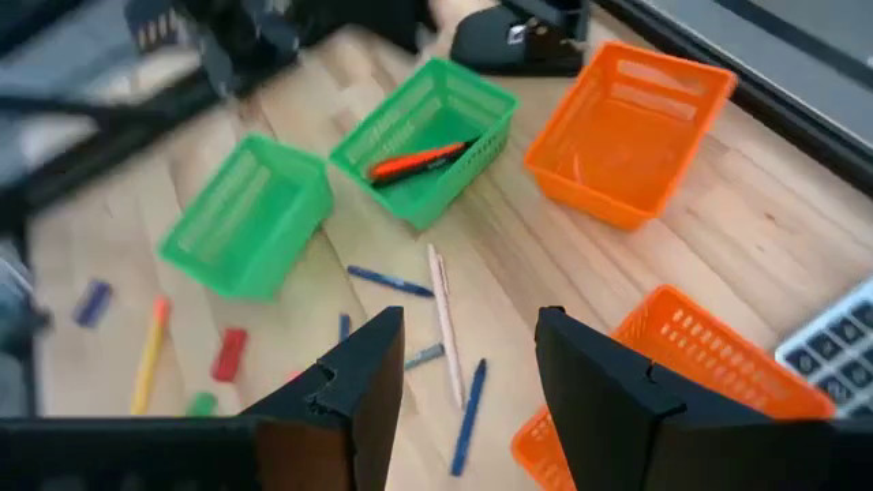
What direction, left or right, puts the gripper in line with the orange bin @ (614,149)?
right
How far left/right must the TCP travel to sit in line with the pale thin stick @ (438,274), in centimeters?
left by 0.7 cm
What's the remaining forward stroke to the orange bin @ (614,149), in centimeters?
32.3 cm
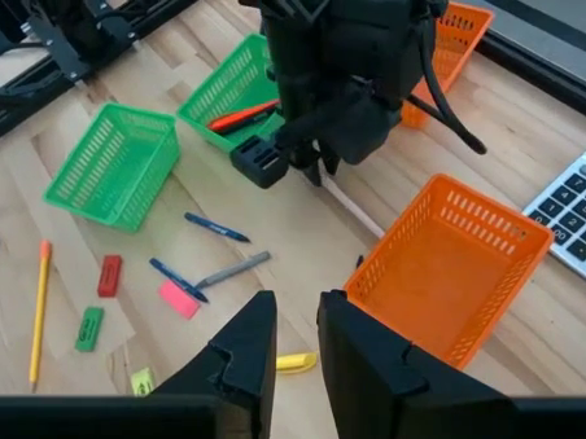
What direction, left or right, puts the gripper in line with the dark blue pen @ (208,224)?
left
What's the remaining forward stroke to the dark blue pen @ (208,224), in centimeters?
36.7 cm
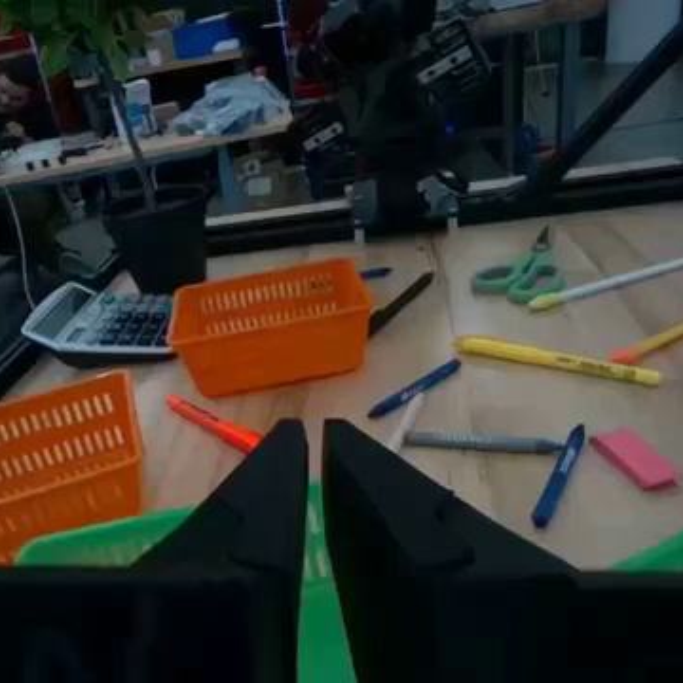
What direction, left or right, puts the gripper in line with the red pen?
left
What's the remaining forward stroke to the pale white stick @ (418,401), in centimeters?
28.6 cm
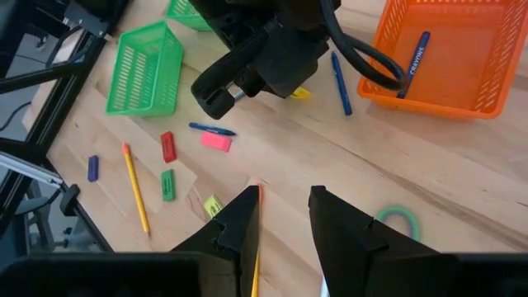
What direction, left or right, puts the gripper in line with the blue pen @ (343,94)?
right
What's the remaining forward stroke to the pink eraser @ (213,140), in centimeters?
28.2 cm
